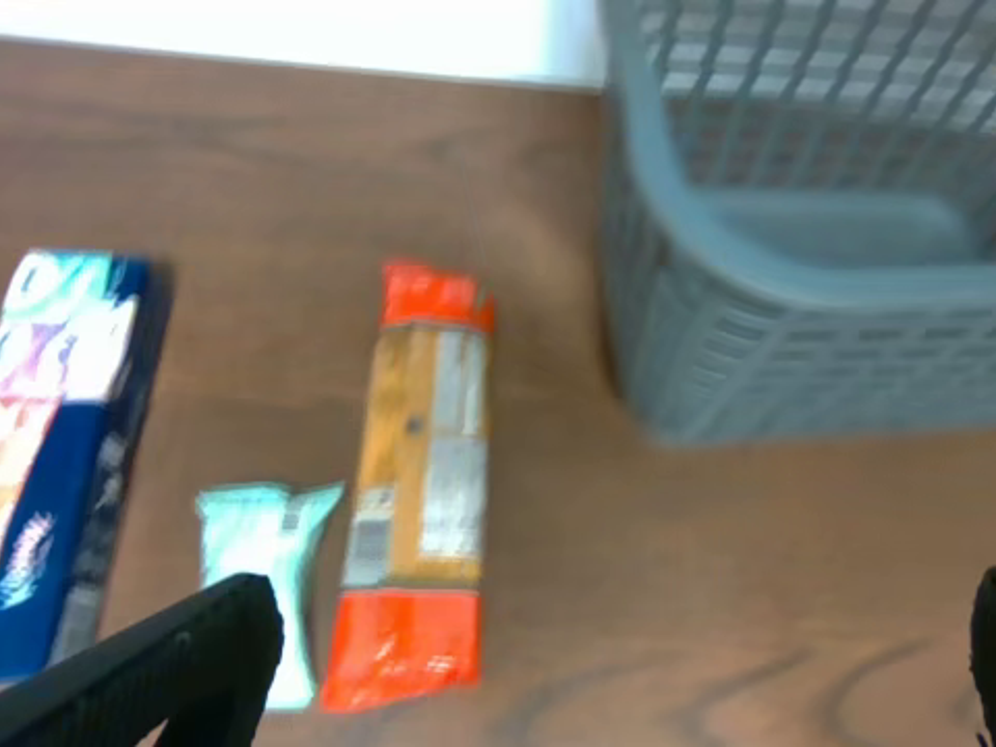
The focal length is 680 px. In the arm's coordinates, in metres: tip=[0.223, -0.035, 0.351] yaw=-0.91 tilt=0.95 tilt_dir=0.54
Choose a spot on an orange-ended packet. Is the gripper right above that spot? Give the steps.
Orange-ended packet: at (407, 615)
Going straight down, the gripper lands at: (499, 698)
Error right in the picture ~ -0.058 m
Error up in the picture ~ 0.043 m
Picture right, in the arm's axes = (cos(yaw), sin(yaw)) = (cos(-0.91), sin(-0.91)) = (0.614, -0.790)
Picture up, in the arm's axes = (-sin(yaw), cos(yaw)) = (0.790, 0.614)
Move = error right * picture right + error up * picture up = -0.058 * (0.614, -0.790) + 0.043 * (0.790, 0.614) = (-0.002, 0.072) m
New position = tip + move = (0.223, -0.035) + (-0.002, 0.072) = (0.221, 0.037) m
Distance to move = sqrt((-0.002)**2 + 0.072**2) = 0.072 m
Lined up (within 0.02 m)? 0.072 >= 0.02, so no
